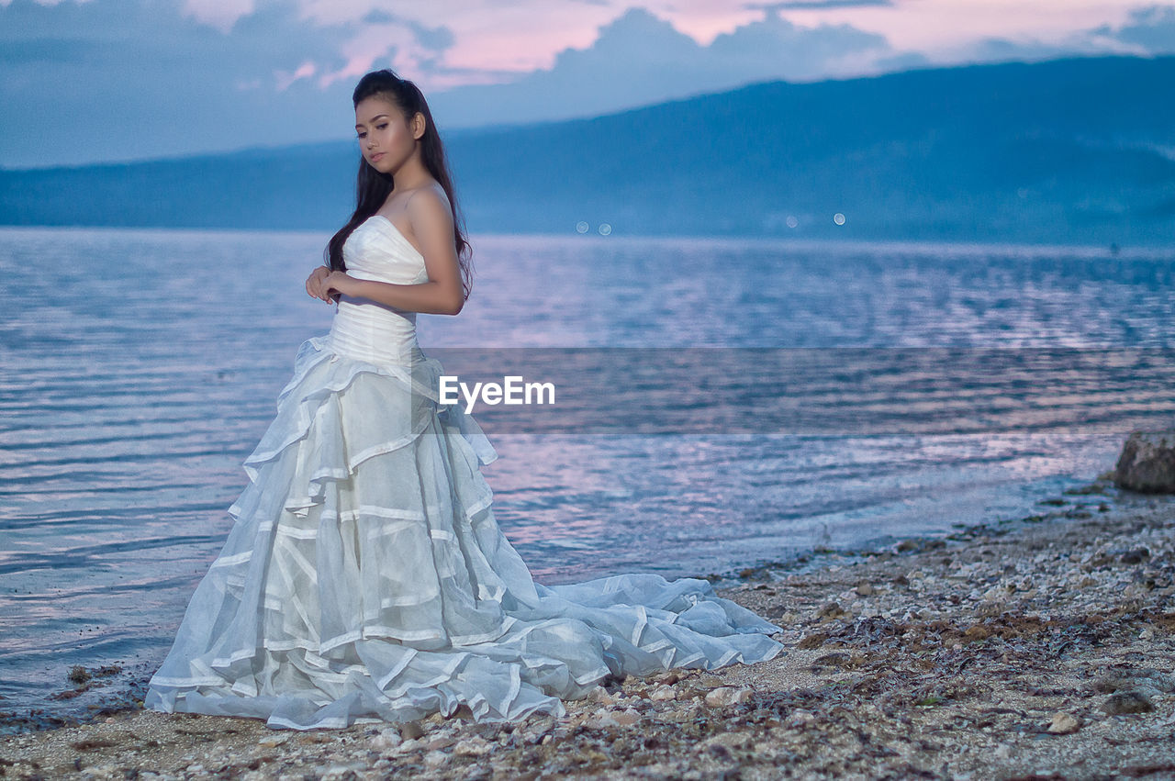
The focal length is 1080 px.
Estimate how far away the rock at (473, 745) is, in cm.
401.2
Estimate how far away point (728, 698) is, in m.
4.406
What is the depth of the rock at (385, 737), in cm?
414.8
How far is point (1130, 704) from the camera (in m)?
3.988
